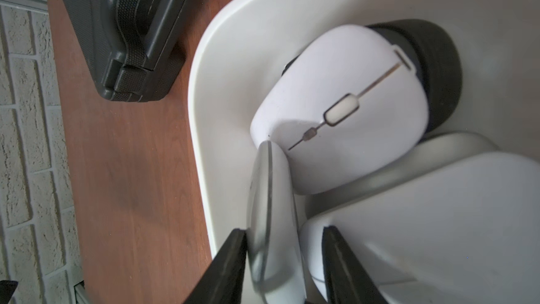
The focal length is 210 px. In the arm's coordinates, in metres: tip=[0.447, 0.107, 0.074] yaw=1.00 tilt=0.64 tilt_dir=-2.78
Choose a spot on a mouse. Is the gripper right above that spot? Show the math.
Mouse: pixel (342, 112)
Spot straight below the gripper: (286, 240)
Gap right in the image ≈ 0.021 m
Gap up in the image ≈ 0.055 m
Image right, in the arm's axes = (cos(yaw), sin(yaw)) = (cos(1.00), sin(1.00)) = (0.540, 0.841)
Image up, in the arm's axes = (-sin(yaw), cos(yaw)) = (-0.841, 0.540)
Move = gap right × image right + gap up × image up = 0.021 × (0.540, 0.841) + 0.055 × (-0.841, 0.540) = (-0.035, 0.047) m
New position = tip + move = (0.447, 0.107) + (-0.035, 0.047) = (0.412, 0.154) m
Distance to move = √((-0.035)² + 0.047²) = 0.059 m
Lined up (within 0.02 m)? 0.059 ≥ 0.02, so no
